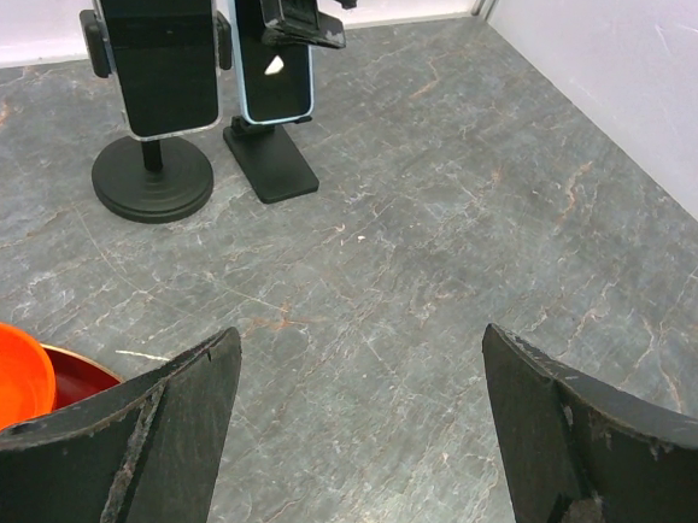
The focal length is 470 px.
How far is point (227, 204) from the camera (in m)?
0.48
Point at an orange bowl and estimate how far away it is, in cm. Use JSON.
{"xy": [13, 368], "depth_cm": 32.2}
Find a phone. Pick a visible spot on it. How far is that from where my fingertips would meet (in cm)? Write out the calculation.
Where the fingertips would meet: at (361, 339), depth: about 14.9 cm
Phone: at (158, 30), depth: about 31.1 cm
Forward = object depth - fingertip depth = 31.1 - 14.9 = 16.2 cm
Right of the fingertips: about -13.7 cm
Down from the fingertips: about -18.5 cm
Total distance = sqrt(forward^2 + right^2 + down^2) = sqrt(16.2^2 + (-13.7)^2 + (-18.5)^2) = 28.1 cm
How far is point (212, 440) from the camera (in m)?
0.12
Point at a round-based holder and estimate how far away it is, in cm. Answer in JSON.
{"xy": [163, 191], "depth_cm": 45.5}
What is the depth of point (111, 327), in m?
0.39
